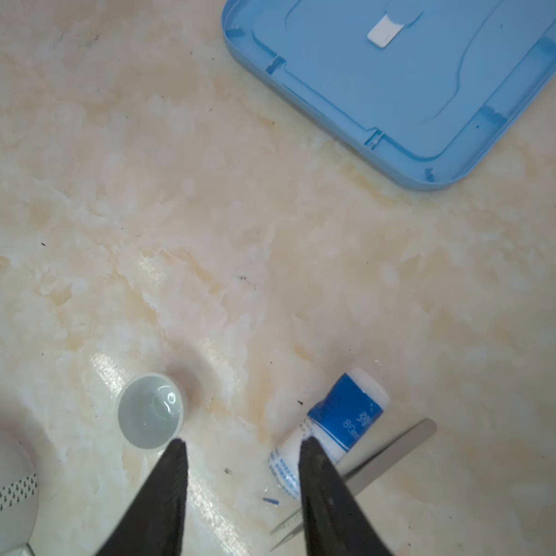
After mirroring the image top-to-bottom, is the pale blue plastic lid on the right or left side? Answer: Right.
Suppose the arm on whichever side of the frame is closer handles the small white dish at (152,400). Is that the left-side arm? Answer: Yes.
Which side of the pale blue plastic lid would you tap to send it away from the middle of the picture, left or right? Answer: Left.
